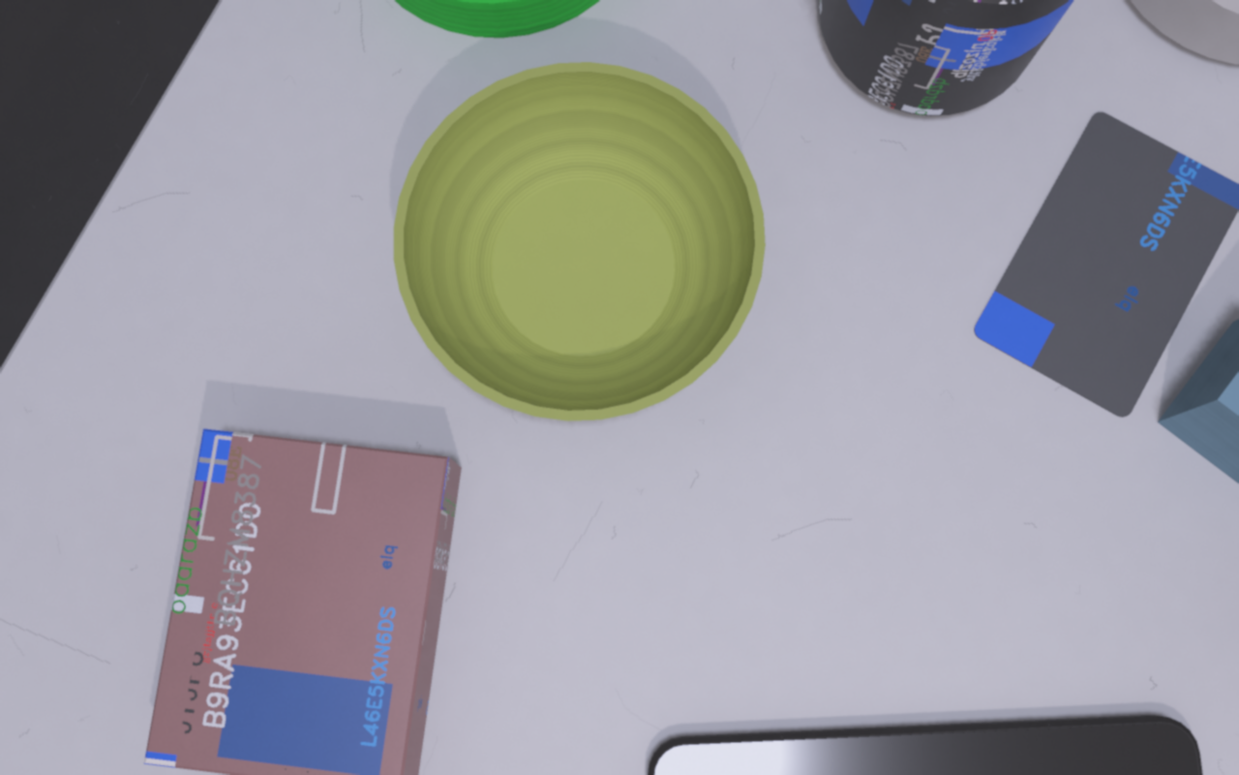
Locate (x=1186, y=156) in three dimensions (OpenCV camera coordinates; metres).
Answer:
(0.181, -0.074, 0.401)

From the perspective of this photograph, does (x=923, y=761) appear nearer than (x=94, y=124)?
Yes

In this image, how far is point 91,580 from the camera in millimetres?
383

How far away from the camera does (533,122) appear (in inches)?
15.25

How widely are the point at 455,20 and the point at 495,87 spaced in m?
0.046

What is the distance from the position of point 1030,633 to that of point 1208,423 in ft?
0.261

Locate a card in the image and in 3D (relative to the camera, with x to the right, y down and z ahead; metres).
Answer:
[1110, 263], at (0.154, -0.039, 0.395)

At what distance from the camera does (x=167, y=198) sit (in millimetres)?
404

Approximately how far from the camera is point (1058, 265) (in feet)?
1.297

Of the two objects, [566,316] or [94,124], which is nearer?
[566,316]

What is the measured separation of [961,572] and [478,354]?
15.9 centimetres

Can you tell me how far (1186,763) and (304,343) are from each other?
29.0cm

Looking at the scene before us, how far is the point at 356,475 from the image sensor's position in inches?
14.13

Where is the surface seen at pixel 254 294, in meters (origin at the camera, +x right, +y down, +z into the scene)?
(-0.115, -0.029, 0.398)

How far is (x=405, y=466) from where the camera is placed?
35.9 centimetres

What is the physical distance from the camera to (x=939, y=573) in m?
0.380

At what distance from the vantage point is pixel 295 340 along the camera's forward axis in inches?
15.56

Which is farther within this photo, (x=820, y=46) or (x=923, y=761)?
(x=820, y=46)
